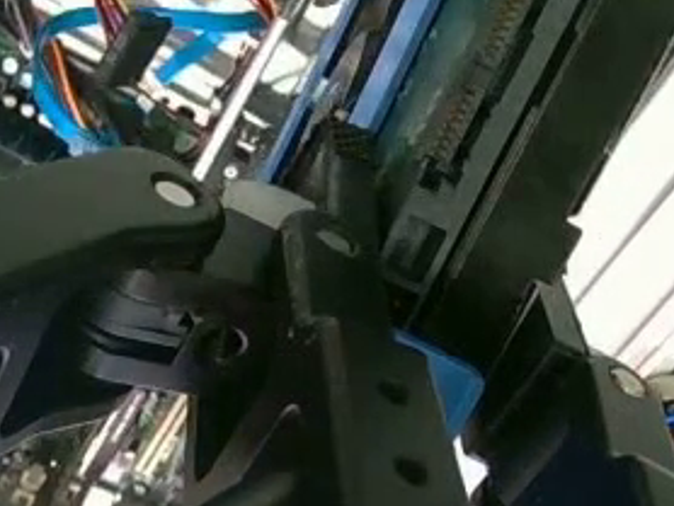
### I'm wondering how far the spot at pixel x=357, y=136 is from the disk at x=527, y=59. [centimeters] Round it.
About 5 cm.

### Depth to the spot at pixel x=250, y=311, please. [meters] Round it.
About 0.11 m.

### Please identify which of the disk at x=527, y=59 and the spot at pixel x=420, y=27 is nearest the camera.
The disk at x=527, y=59.

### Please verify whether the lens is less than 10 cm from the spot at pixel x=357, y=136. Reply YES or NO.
NO.

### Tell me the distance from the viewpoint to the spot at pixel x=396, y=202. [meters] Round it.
About 0.14 m.

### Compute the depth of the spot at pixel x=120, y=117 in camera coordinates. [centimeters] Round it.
About 42 cm.

